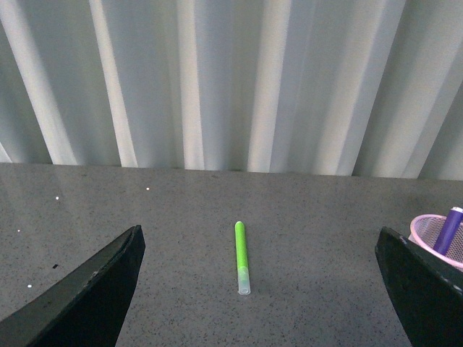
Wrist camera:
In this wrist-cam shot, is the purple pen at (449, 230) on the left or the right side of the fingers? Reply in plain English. Right, judging by the image.
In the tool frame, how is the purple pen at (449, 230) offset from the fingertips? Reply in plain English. The gripper should go 11.4 inches right, 7.4 inches down and 8.8 inches forward.
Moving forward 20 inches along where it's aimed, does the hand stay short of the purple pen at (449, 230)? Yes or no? No
